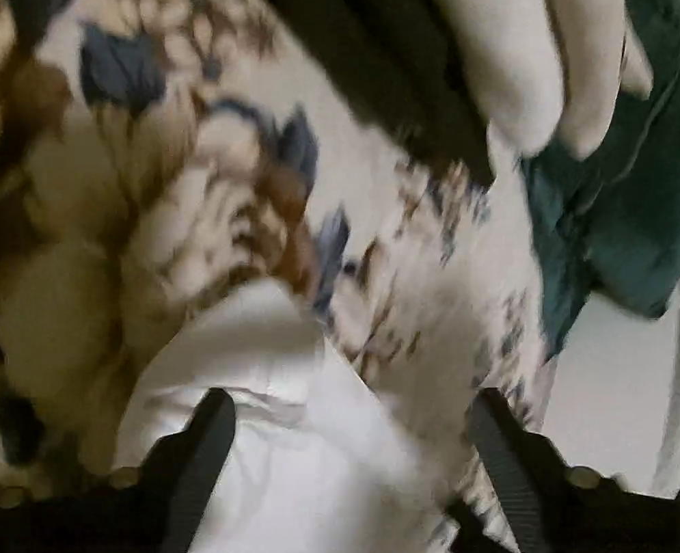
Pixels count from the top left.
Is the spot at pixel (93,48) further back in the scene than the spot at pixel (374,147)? No.
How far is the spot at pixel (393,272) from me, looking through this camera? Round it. 0.32 m.
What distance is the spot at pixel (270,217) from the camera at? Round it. 0.22 m.
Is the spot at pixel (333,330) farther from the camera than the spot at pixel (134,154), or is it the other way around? The spot at pixel (333,330).
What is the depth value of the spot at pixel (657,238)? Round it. 0.72 m.
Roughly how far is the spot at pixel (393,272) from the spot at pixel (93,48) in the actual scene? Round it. 0.25 m.
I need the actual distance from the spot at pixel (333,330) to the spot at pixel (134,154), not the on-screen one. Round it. 0.16 m.
